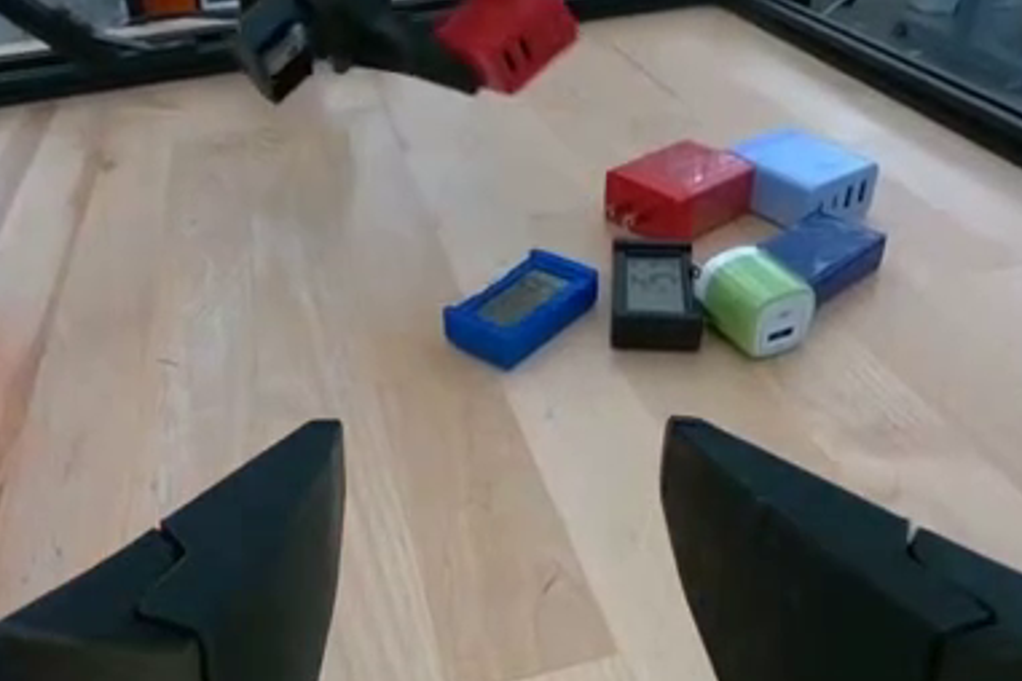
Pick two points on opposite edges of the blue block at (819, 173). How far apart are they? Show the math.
Actual span ≈ 5.3 cm
Opposite edges: (755, 181), (875, 168)
Span in the image = √((875 - 755)² + (181 - 168)²) = 121 px
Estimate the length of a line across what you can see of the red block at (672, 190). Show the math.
Actual span ≈ 6.7 cm
Opposite edges: (607, 190), (749, 190)
Span in the image = 749 - 607 = 142 px
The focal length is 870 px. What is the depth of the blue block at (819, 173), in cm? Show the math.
Depth = focal length × actual span / span in the image = 870 × 5.3 / 121 = 38.1 cm
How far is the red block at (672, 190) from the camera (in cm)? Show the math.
Depth = focal length × actual span / span in the image = 870 × 6.7 / 142 = 41.0 cm
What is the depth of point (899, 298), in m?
0.358
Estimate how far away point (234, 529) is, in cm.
7.4
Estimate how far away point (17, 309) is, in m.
0.413
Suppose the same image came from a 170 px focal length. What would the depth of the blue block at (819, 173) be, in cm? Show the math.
Depth = focal length × actual span / span in the image = 170 × 5.3 / 121 = 7.4 cm
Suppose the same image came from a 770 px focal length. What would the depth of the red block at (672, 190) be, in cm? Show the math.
Depth = focal length × actual span / span in the image = 770 × 6.7 / 142 = 36.3 cm
